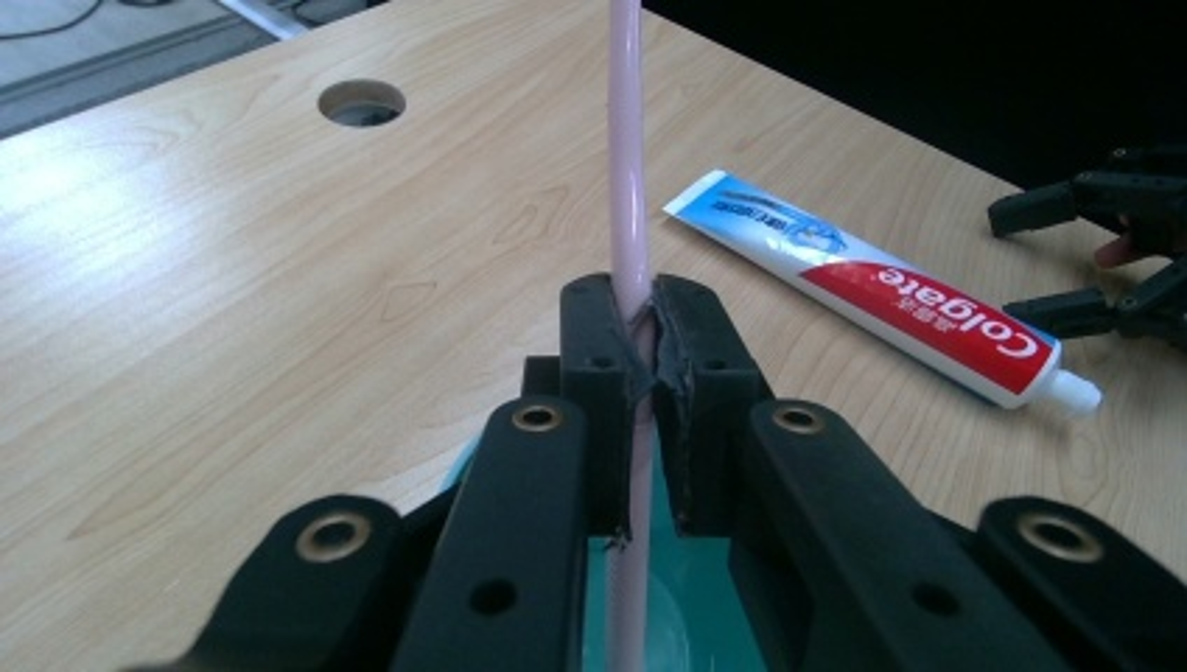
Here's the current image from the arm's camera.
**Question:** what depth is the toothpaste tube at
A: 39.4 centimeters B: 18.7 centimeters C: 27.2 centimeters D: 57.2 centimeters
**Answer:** C: 27.2 centimeters

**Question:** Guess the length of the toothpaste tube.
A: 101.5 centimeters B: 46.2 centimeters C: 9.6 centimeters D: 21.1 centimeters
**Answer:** D: 21.1 centimeters

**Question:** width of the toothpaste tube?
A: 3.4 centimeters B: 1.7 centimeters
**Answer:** A: 3.4 centimeters

